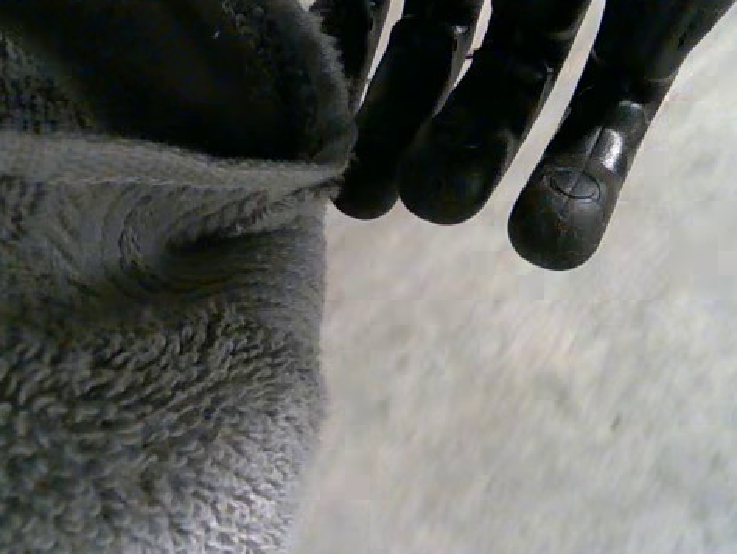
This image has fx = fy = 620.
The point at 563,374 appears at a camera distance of 68.4 cm.
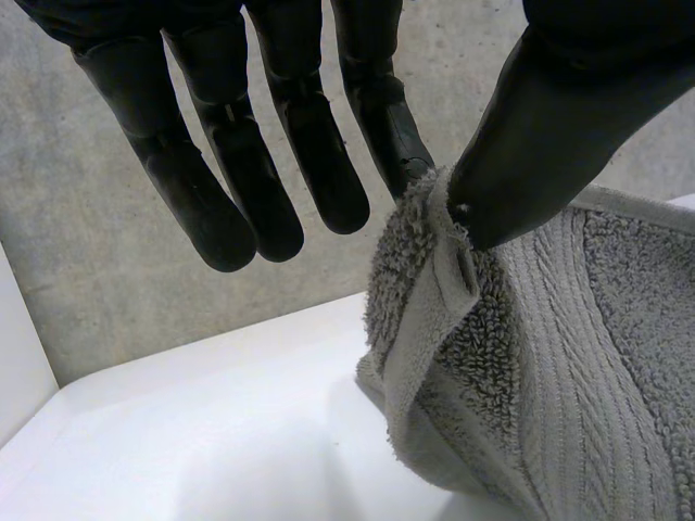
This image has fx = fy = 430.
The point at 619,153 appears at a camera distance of 78.3 cm.
